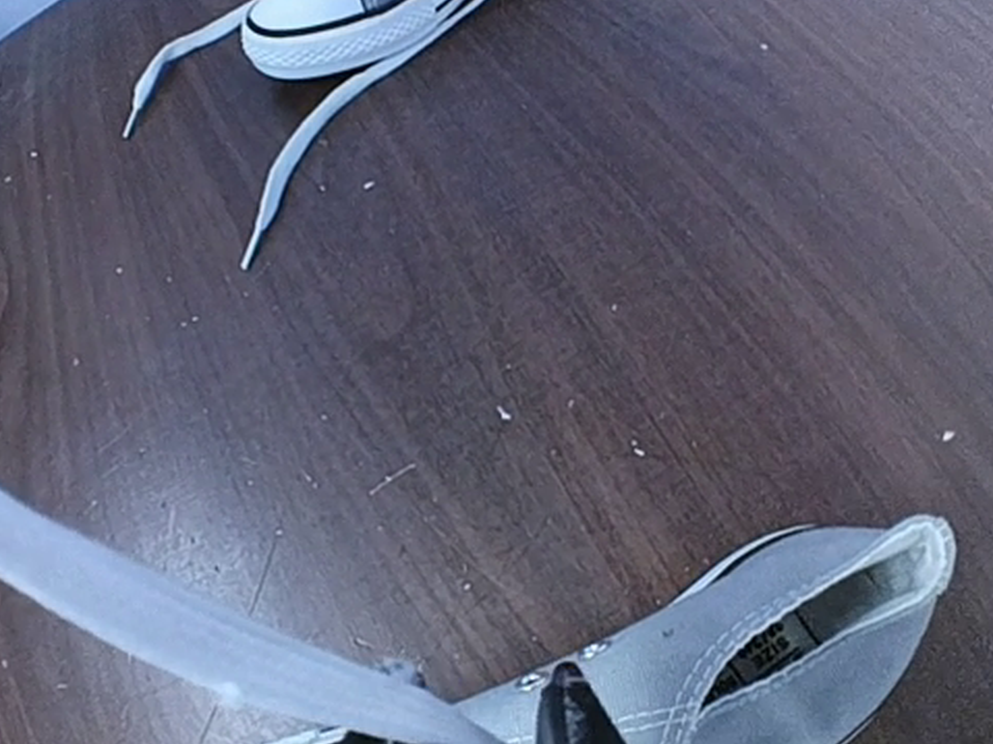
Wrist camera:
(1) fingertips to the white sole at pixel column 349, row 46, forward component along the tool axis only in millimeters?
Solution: approximately 278 millimetres
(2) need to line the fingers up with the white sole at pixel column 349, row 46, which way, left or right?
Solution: left
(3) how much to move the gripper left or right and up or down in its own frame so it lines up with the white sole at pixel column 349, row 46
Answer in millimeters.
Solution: left 59 millimetres; up 78 millimetres
